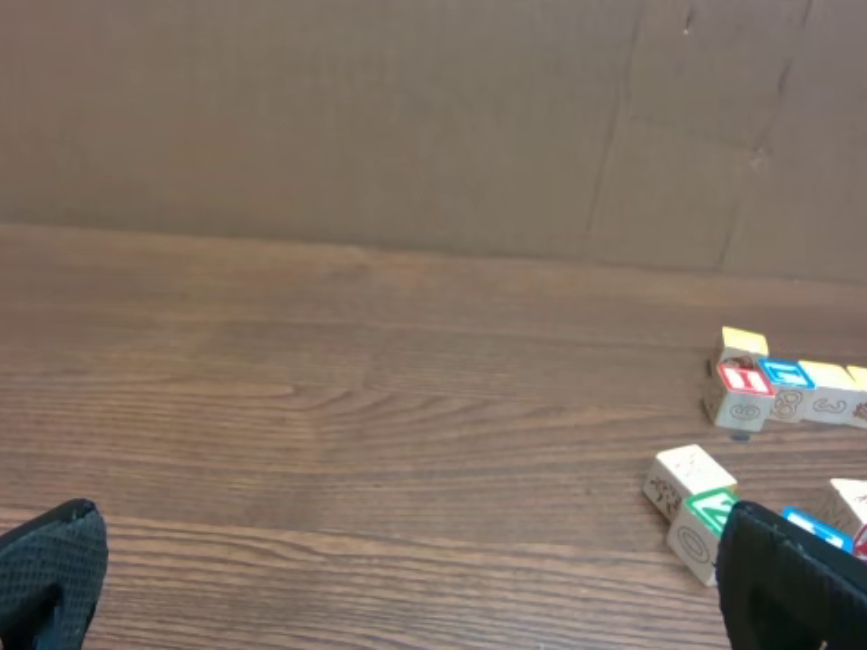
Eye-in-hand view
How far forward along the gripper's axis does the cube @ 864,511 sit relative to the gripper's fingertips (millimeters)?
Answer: 151
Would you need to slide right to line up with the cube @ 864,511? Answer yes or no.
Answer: Yes.
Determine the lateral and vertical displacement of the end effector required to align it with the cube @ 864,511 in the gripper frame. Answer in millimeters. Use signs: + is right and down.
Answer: [232, 140]
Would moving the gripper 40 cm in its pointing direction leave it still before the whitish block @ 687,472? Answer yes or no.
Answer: No.
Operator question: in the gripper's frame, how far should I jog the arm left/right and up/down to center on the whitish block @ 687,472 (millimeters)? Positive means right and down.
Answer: [151, 134]
